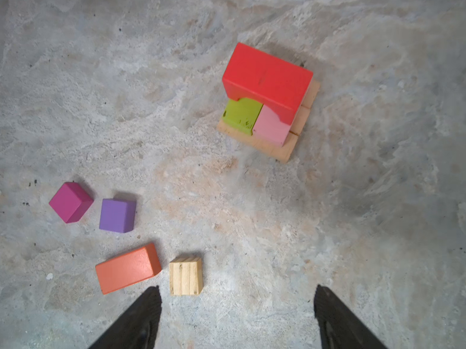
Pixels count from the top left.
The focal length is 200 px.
**Question:** Which is closer to the tips of the gripper's fingers, the ridged tan wooden block @ x=185, y=267 or the orange block @ x=136, y=266?
**Answer:** ridged tan wooden block

**Question:** Looking from the gripper camera, is the pink block @ x=70, y=202 or the purple cube @ x=118, y=210 the one farther from the fingertips?
**Answer:** pink block

